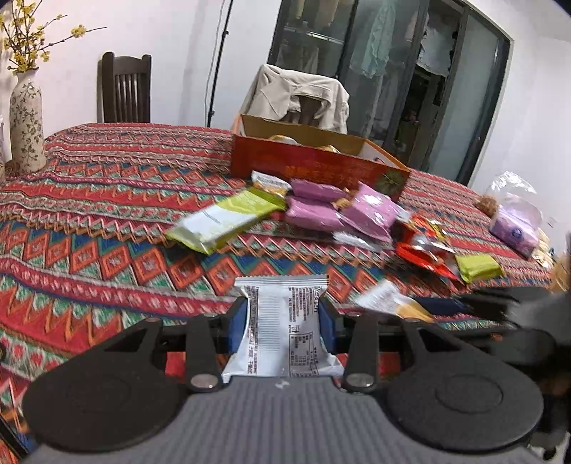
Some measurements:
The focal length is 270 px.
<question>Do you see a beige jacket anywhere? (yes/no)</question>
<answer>yes</answer>
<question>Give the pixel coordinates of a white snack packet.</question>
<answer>(x=282, y=339)</answer>
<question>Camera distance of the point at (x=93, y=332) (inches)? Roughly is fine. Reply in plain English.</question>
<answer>Close to 6 inches.</answer>
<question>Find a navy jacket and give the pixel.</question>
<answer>I can't tell, because I don't see any navy jacket.</answer>
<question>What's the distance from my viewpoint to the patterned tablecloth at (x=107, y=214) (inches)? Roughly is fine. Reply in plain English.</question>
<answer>Around 10 inches.</answer>
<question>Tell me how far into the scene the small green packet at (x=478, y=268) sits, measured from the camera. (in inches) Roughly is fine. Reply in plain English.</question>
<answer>Maybe 12 inches.</answer>
